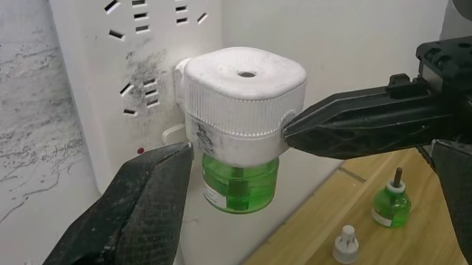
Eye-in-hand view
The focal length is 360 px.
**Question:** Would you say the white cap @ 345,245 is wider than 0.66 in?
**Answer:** Yes.

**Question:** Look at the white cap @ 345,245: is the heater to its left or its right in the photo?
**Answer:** Left.

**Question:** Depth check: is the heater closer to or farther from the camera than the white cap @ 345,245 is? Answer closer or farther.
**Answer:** Closer.

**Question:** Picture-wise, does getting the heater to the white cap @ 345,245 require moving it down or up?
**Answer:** Down.

